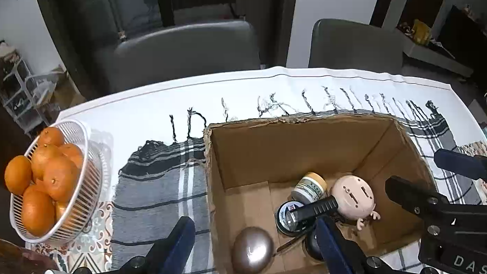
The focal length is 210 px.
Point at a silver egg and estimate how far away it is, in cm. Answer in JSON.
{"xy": [253, 246], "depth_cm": 24.6}
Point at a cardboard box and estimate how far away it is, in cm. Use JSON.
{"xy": [254, 159], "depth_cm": 25.9}
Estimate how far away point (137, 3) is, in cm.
86.8
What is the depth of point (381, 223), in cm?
27.5
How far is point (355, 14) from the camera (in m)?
1.05
